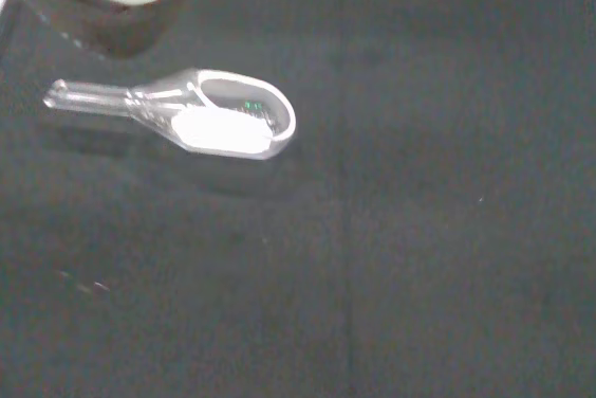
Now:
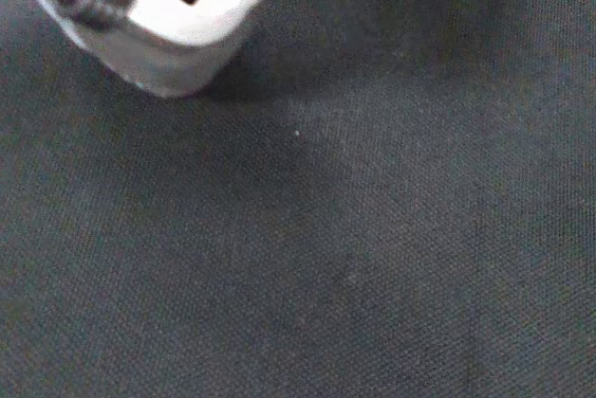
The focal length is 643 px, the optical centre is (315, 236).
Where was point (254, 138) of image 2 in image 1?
[249, 238]
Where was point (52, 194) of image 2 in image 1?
[167, 270]
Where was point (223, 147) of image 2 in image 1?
[237, 243]
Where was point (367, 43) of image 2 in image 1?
[293, 192]
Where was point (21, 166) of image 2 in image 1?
[151, 260]
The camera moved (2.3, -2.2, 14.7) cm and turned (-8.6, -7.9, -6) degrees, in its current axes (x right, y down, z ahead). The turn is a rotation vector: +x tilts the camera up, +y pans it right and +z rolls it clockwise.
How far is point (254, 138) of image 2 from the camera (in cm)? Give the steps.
Match in image 1: (249, 238)
Lens distortion: small
Without the rotation = (249, 238) rotated by (8.6, 7.9, 6) degrees = (343, 139)
Shift in x = 343 - 254 = 89 px
Pixels from centre = 343 - 315 = 28 px
Depth = (focal length × move right - pixels from centre × move ahead) / shift = (643 × 2.3 - 28 × 14.7) / 89 = (1478.9 - 411.6) / 89 = 1067.3 / 89 = 12.0 cm
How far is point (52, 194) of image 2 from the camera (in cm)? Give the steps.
Match in image 1: (167, 270)
Lens distortion: small
Without the rotation = (167, 270) rotated by (8.6, 7.9, 6) degrees = (260, 163)
Shift in x = 260 - 52 = 208 px
Pixels from centre = 260 - 315 = -55 px
Depth = (focal length × move right - pixels from centre × move ahead) / shift = (643 × 2.3 - (-55) × 14.7) / 208 = (1478.9 - (-808.5)) / 208 = 2287.4 / 208 = 11.0 cm
